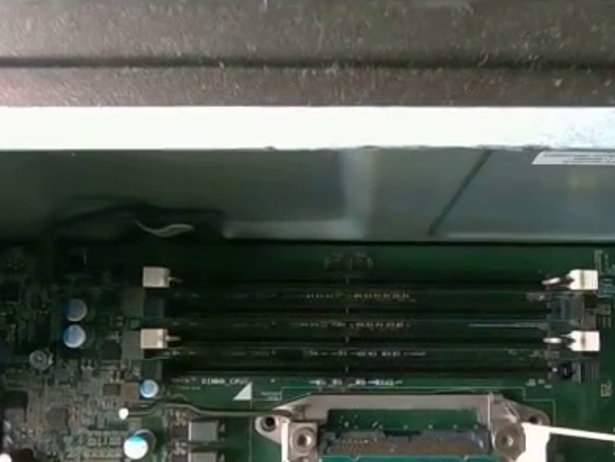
Point column 187, row 451 is further than point column 0, row 190 by how much? Measure in mm.
50 mm
Of point column 313, row 303 and point column 172, row 133, which lies nearer to the camera?
Point column 172, row 133
Range to point column 160, row 241? Measure in mm.
229 mm
depth of point column 199, row 187
Measure in mm.
173 mm
